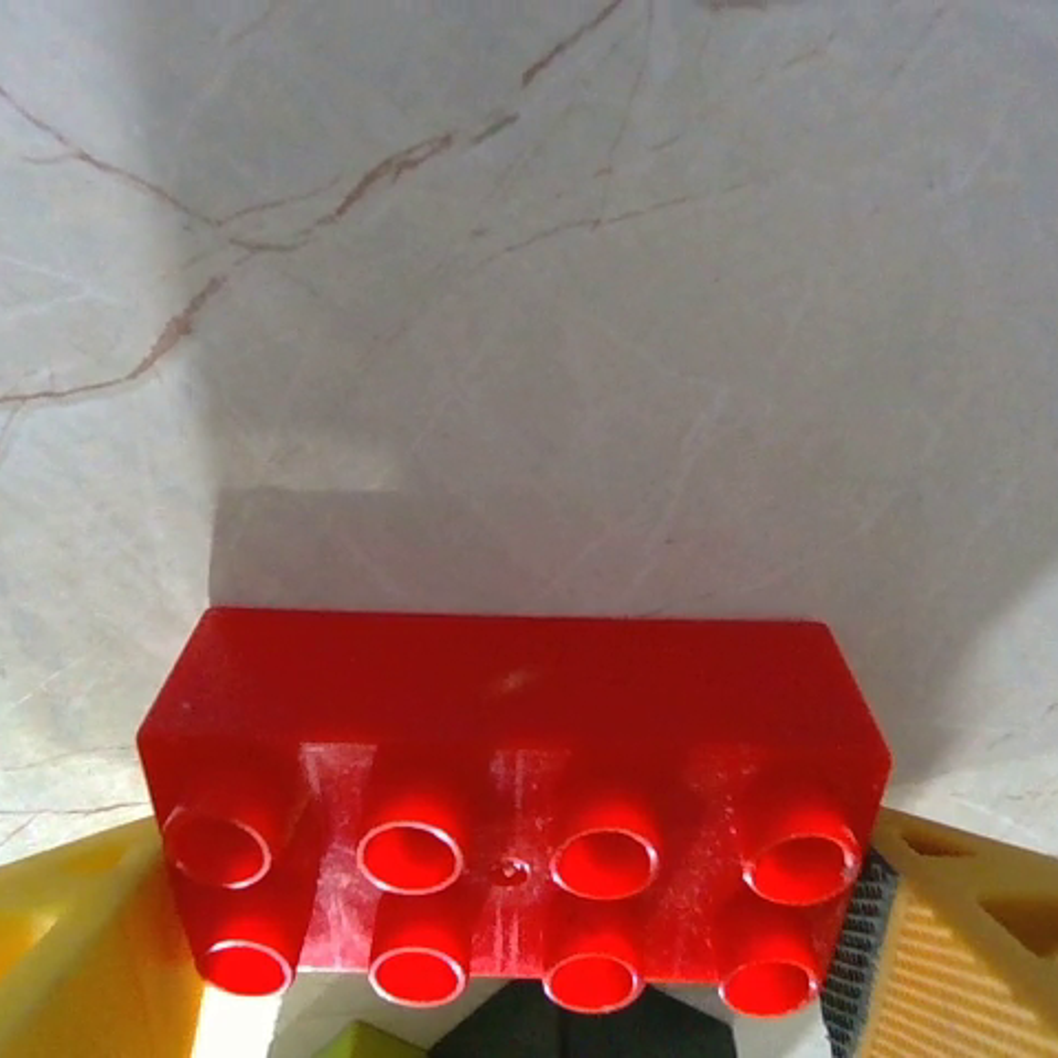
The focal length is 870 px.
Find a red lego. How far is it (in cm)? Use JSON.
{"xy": [594, 805], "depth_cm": 7.1}
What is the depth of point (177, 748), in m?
0.072
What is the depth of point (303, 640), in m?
0.083
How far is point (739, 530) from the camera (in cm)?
8.3
